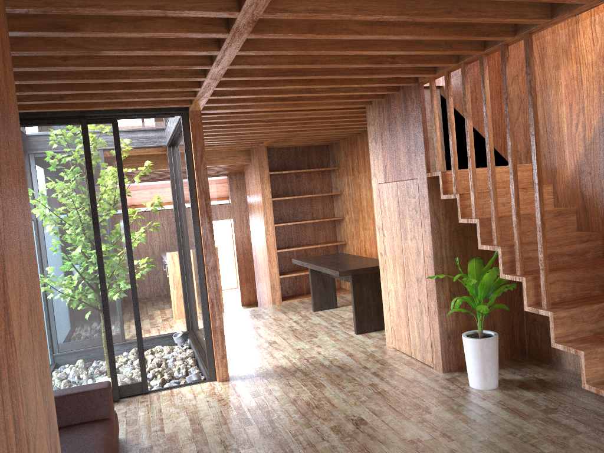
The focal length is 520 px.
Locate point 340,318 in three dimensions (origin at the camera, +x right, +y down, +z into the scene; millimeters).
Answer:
(365, 1084, 6347)

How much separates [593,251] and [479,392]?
125 cm

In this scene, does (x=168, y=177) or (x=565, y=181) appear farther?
(x=168, y=177)

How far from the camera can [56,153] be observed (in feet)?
13.3

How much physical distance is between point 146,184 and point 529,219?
738 cm

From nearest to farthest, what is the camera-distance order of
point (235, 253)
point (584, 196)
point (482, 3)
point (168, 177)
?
point (482, 3)
point (584, 196)
point (168, 177)
point (235, 253)

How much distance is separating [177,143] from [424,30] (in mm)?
3581

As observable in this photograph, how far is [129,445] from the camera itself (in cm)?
339

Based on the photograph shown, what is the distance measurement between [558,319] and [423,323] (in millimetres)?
1493

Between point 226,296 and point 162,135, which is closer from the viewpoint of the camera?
point 162,135

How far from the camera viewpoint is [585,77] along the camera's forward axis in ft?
11.7

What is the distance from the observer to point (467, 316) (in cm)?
422

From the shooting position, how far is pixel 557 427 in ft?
10.1

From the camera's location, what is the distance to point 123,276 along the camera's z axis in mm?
4266

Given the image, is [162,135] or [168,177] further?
[168,177]

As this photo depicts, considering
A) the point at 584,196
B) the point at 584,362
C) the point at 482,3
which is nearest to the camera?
the point at 482,3

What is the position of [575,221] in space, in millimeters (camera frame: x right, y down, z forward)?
(1918, -58, 3779)

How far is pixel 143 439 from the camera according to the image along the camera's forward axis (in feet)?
11.4

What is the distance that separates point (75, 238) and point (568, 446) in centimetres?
366

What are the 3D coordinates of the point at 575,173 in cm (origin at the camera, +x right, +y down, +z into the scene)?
(190, -40, 374)

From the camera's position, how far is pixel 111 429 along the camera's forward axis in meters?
2.95

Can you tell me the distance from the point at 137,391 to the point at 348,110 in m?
3.15

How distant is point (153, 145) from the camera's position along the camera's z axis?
6.23 m
